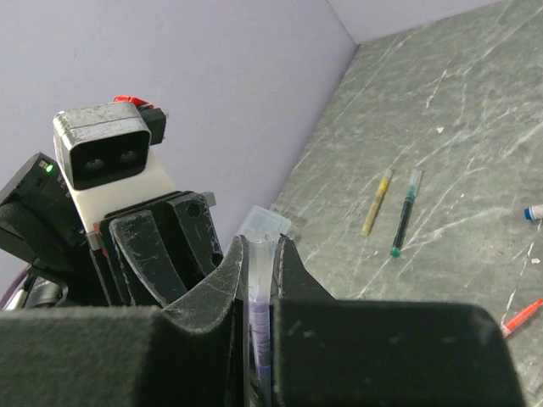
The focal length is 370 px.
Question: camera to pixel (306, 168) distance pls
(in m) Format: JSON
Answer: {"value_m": 0.786}

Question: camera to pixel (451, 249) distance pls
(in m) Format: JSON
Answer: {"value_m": 0.458}

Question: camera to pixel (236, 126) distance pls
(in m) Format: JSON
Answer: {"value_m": 0.763}

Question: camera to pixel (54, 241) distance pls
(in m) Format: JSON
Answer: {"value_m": 0.259}

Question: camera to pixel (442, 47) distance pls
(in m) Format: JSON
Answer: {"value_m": 0.664}

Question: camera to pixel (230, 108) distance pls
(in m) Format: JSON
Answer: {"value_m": 0.752}

